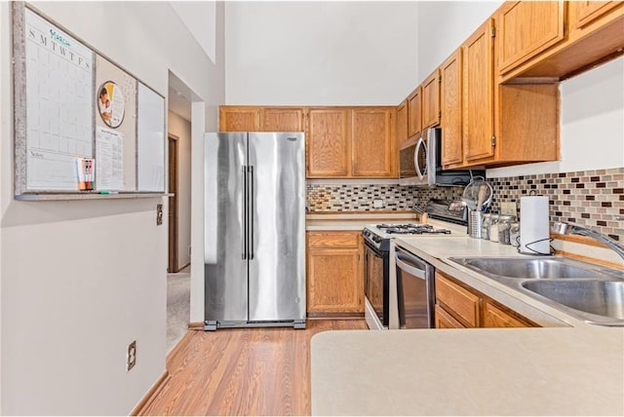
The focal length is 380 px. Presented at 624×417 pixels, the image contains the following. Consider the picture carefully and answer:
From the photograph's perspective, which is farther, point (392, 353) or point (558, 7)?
point (558, 7)

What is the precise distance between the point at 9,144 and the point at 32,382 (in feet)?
2.56

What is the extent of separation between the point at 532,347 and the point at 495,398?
25cm

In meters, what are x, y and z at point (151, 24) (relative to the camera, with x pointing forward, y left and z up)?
(2.22, 0.95, 1.08)

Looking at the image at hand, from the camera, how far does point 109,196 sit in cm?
162

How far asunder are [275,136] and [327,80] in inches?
49.0

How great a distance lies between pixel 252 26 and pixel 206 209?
2.19 metres

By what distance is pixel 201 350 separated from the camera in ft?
9.56

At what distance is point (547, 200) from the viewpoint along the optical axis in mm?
1846

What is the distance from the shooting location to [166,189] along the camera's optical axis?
2416mm

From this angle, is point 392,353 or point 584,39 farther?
point 584,39

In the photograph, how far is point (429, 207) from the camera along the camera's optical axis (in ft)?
12.5

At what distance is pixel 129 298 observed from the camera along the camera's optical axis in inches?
75.7

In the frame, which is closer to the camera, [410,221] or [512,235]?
[512,235]

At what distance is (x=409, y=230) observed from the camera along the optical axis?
3.01 meters

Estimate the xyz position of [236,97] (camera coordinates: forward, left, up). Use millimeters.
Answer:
(4133, 830, 1216)

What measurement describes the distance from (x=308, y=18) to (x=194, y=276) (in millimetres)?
3001

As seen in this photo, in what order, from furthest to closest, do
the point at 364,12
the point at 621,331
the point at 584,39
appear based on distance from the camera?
the point at 364,12, the point at 584,39, the point at 621,331

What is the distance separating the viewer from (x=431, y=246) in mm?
2234

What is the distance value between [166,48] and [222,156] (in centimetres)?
106

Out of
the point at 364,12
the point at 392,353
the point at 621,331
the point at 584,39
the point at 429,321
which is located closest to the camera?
the point at 392,353

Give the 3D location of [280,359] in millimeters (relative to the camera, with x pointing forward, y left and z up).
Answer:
(2738, 231, -1097)

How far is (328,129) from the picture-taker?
390 cm
